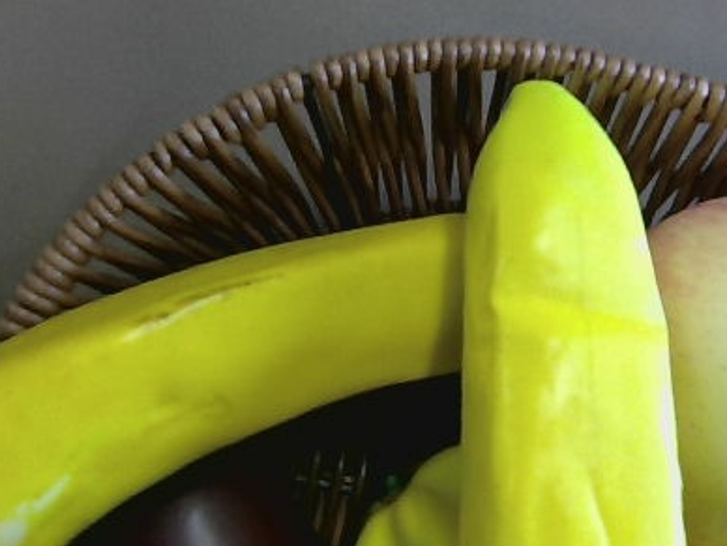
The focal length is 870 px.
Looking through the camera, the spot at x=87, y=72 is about 22.4cm away.
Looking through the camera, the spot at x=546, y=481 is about 12.6cm away.
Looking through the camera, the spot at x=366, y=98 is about 18.7cm away.
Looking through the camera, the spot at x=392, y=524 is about 18.0cm away.
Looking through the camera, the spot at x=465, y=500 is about 13.5cm away.
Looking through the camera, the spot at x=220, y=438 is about 16.4cm away.
